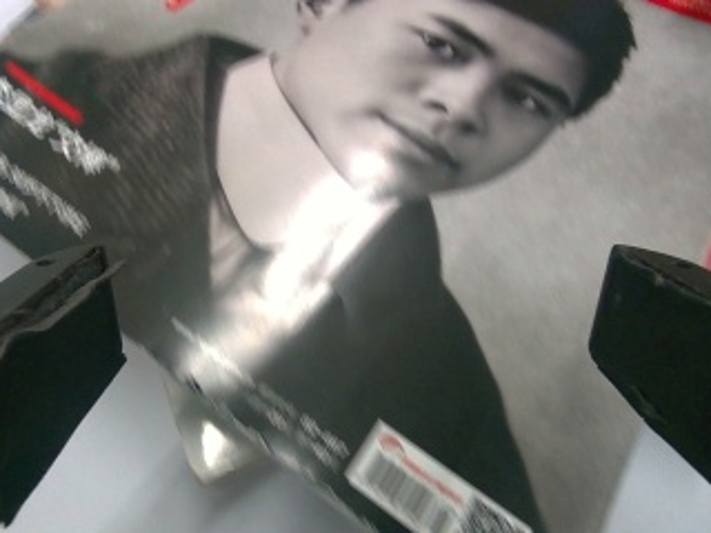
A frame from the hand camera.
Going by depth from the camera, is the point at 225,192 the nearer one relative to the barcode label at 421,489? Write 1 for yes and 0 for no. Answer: 0
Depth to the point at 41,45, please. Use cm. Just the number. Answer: 14.8
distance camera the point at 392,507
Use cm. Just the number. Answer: 10.8
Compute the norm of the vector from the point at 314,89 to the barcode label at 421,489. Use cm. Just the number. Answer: 12.0
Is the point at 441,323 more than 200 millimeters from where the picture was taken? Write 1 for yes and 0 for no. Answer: 0
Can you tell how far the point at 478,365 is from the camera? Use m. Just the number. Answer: 0.125
